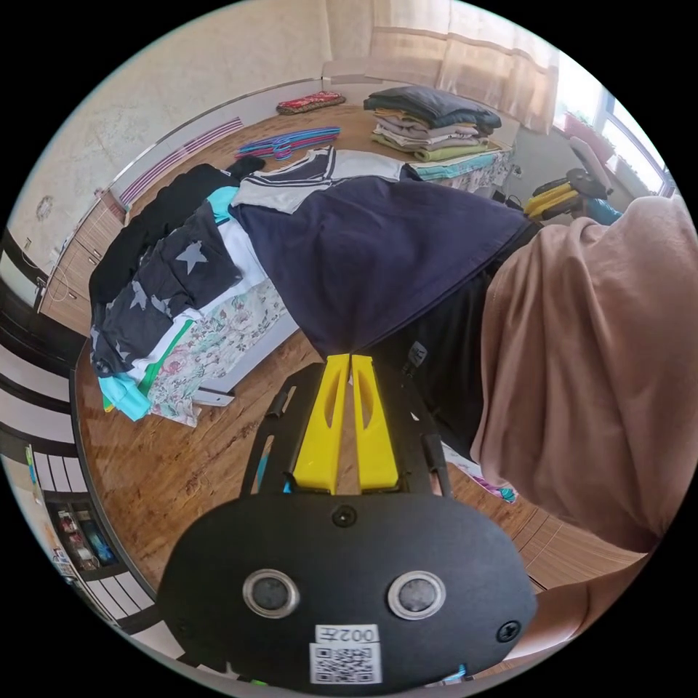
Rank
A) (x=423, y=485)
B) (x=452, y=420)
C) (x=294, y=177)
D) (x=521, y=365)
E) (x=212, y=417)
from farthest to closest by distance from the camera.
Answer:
(x=212, y=417)
(x=294, y=177)
(x=452, y=420)
(x=521, y=365)
(x=423, y=485)

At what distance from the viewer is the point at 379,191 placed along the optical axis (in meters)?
0.441

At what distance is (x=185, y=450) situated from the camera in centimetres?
86.0

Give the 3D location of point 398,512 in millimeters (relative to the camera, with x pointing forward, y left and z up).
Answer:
(46, -13, -44)

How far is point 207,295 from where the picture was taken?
39.9 centimetres

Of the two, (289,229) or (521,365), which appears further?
(289,229)

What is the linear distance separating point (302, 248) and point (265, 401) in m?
0.786

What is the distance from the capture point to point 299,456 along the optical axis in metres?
0.067

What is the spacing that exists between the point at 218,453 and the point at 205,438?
0.118 meters

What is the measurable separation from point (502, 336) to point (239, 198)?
0.602 meters

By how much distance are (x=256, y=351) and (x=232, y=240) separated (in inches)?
20.72

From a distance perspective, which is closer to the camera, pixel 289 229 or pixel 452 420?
pixel 452 420

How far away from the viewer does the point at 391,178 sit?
1.508 feet

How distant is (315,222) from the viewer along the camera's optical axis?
1.245ft

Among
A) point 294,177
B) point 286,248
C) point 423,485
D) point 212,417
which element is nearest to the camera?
point 423,485

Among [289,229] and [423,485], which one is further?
[289,229]

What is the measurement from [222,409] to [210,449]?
235 mm

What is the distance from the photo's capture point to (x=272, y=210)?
37.4 cm

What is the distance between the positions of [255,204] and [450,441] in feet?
1.973

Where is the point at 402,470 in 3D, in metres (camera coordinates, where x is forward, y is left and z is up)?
(0.062, -0.017, -0.039)

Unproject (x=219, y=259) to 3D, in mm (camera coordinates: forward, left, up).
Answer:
(368, 293, 210)

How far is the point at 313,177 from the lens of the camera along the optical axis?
497 mm

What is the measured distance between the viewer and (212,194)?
15.73 inches
